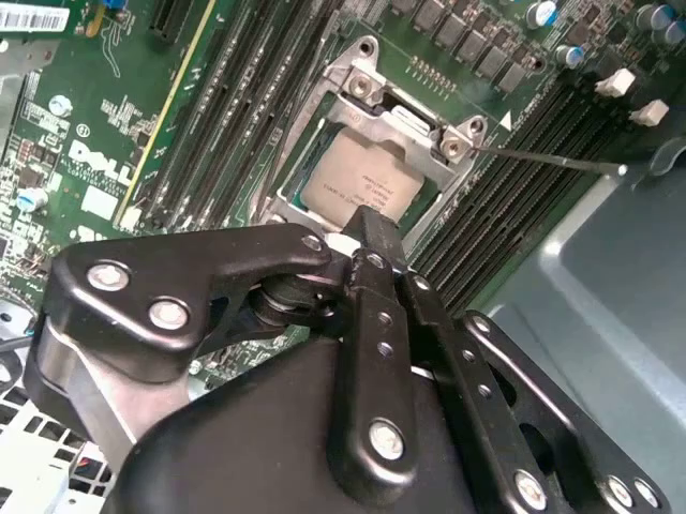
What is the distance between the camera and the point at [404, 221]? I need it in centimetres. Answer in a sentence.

Its depth is about 20.0 cm.

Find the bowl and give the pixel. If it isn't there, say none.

none

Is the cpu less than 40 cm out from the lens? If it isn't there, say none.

Yes.

